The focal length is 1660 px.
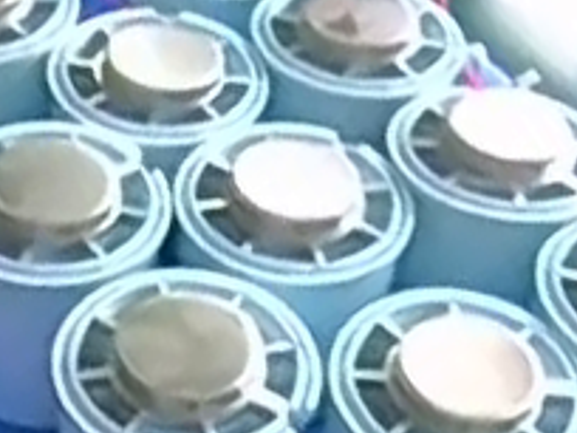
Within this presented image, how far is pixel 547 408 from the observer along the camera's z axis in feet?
1.143

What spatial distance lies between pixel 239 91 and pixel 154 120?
0.97 inches

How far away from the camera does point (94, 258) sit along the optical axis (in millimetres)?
368

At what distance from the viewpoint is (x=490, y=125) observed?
1.347ft

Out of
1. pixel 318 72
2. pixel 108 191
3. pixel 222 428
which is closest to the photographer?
pixel 222 428

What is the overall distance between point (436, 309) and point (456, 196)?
3.9 cm

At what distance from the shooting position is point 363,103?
1.379 feet

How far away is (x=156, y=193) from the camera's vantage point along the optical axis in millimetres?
386

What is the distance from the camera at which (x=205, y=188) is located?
391 mm

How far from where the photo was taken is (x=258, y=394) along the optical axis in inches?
13.35

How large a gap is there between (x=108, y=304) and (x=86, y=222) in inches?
0.99

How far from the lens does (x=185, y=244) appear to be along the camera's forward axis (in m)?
0.383

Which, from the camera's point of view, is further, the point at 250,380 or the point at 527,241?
the point at 527,241

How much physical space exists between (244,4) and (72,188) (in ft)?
0.311

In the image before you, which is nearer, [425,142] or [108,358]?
[108,358]

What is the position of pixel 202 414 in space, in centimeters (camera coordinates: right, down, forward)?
(-1.7, 4.0, 33.5)

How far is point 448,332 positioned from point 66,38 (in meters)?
0.132

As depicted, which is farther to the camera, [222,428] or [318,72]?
[318,72]

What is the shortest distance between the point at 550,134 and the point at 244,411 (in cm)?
11.6

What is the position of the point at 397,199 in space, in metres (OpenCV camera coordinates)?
(0.025, -0.004, 0.394)

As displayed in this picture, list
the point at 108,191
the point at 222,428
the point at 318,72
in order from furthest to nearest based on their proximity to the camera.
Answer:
1. the point at 318,72
2. the point at 108,191
3. the point at 222,428

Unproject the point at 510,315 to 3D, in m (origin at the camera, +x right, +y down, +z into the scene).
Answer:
(0.048, 0.022, 0.369)

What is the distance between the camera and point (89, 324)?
1.151 ft
